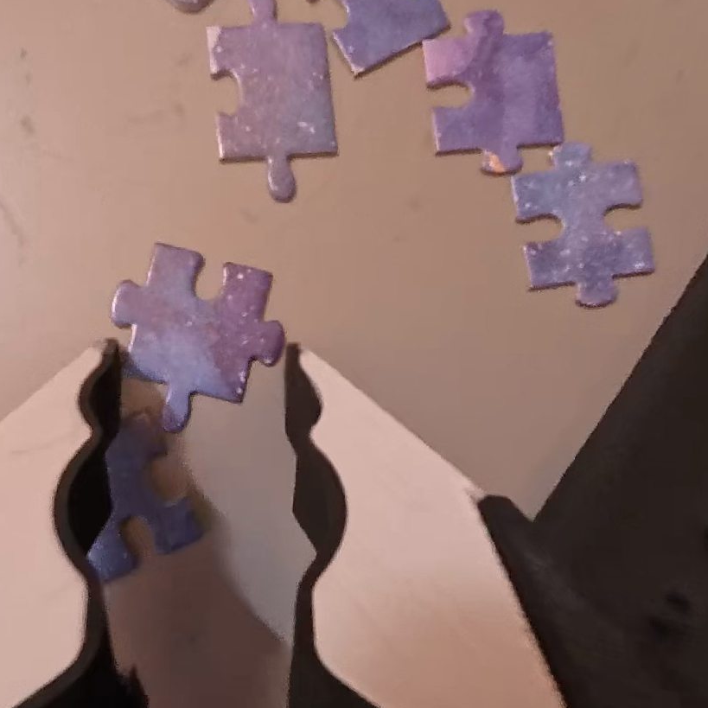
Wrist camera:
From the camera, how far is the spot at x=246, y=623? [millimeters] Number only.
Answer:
146
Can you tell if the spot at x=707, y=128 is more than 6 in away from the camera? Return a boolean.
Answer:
True
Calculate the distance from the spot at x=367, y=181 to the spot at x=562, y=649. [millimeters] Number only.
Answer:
119
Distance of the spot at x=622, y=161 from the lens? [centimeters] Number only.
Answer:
18.7
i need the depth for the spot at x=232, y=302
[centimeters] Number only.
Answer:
15.5
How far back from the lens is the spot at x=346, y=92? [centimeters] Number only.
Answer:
17.2
